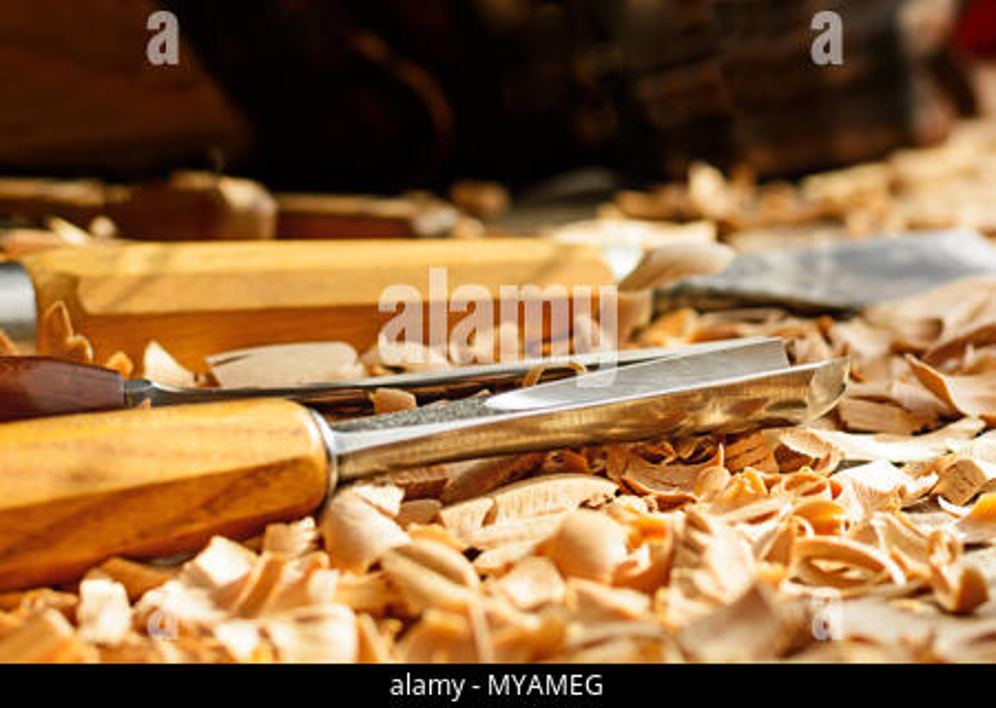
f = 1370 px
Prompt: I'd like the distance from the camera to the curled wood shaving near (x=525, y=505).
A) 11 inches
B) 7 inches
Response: A) 11 inches

